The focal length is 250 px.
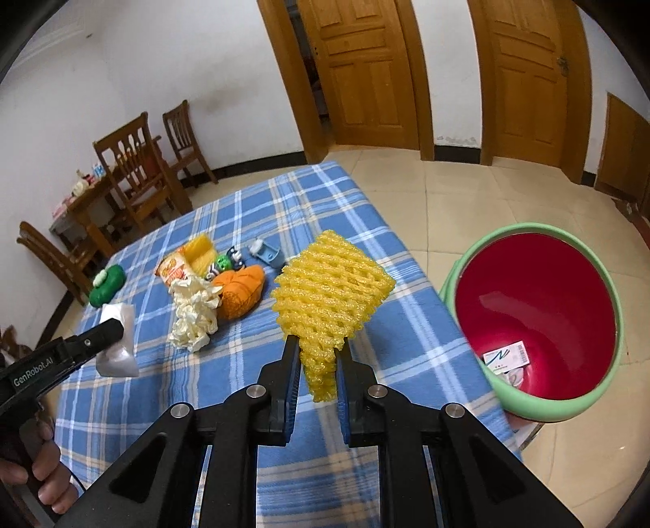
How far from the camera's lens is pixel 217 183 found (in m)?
2.178

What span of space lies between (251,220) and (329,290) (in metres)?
0.268

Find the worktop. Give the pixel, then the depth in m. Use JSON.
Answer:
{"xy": [308, 202], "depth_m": 0.343}

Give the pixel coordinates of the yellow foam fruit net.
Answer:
(331, 293)

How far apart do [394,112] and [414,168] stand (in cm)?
53.4

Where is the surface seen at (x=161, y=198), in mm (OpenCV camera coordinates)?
(-1002, -501, 1303)

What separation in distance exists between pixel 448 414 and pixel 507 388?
13.8cm

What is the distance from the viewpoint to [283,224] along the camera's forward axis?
31.7 centimetres

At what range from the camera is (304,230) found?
0.974ft

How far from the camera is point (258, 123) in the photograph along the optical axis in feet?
5.548

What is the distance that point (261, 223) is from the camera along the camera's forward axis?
0.336 m

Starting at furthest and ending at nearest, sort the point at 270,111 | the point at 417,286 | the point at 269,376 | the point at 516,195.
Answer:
the point at 270,111 > the point at 516,195 > the point at 417,286 > the point at 269,376

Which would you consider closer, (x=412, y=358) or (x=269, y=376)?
(x=269, y=376)

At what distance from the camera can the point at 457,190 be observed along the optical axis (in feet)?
4.006

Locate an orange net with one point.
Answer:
[240, 293]

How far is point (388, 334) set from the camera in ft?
0.596

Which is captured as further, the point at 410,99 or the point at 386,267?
the point at 410,99

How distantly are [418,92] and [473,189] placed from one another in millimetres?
726

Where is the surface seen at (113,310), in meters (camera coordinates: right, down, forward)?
(-0.177, 0.027, 0.160)

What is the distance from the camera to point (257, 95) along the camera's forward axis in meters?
1.488
